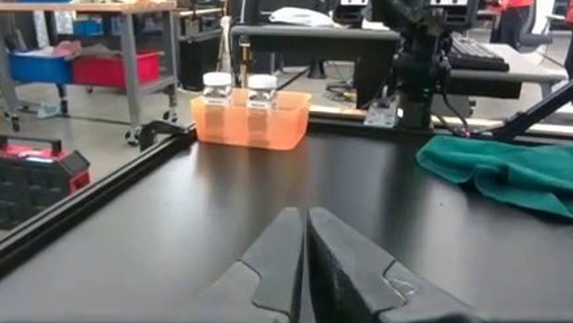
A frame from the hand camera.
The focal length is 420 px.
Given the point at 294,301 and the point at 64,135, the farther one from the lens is the point at 64,135.
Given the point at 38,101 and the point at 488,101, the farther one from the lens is the point at 38,101.
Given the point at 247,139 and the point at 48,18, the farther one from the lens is the point at 48,18.
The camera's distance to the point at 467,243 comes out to 44.1 cm.
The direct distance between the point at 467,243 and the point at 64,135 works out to 360.6 cm.
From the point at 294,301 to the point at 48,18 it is 426.4 cm.
